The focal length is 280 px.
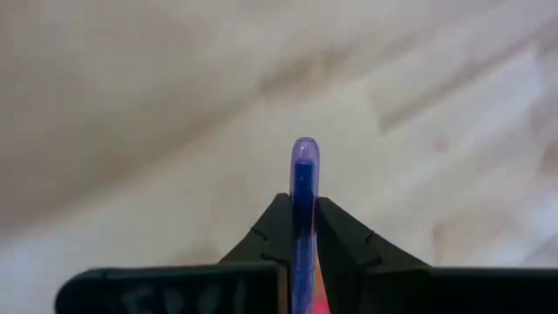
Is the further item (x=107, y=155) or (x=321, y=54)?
(x=321, y=54)

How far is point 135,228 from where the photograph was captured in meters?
0.150

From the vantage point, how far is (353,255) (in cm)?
6.4

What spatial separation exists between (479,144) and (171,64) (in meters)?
0.229

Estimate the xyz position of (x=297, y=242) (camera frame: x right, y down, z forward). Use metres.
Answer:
(0.006, 0.030, 0.103)

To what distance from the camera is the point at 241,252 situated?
0.065 metres

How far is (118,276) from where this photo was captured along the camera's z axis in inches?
1.40

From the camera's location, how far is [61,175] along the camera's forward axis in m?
0.135

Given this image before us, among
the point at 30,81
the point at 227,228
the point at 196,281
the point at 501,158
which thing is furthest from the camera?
the point at 501,158

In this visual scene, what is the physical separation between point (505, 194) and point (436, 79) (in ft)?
0.415

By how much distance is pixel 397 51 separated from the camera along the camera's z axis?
0.183 metres

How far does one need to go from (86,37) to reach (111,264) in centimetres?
11.4

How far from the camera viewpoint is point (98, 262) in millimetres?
146

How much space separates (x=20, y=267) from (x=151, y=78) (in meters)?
0.111

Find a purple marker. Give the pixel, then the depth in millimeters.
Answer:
[303,170], 99 millimeters

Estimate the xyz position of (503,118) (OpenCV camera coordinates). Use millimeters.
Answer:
(178, -33, 224)

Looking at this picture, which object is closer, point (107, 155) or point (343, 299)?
point (343, 299)

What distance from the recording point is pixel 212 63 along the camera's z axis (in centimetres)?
14.9
